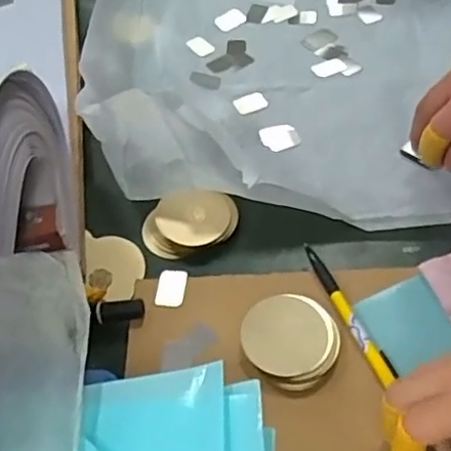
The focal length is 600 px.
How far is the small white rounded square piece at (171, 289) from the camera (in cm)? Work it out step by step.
Edge pixels: (175, 270), (167, 308)
Real span: about 3.0 cm
Span in the image = sqrt((175 - 167)^2 + (308 - 270)^2) = 39 px
Distance from the camera = focal length * real span / span in the image = 600 * 3.0 / 39 = 46.2 cm
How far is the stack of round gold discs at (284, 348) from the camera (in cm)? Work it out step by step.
Edge pixels: (240, 342), (341, 342)
Real span: about 7.3 cm
Span in the image = 341 - 240 = 101 px
Distance from the camera = focal length * real span / span in the image = 600 * 7.3 / 101 = 43.4 cm
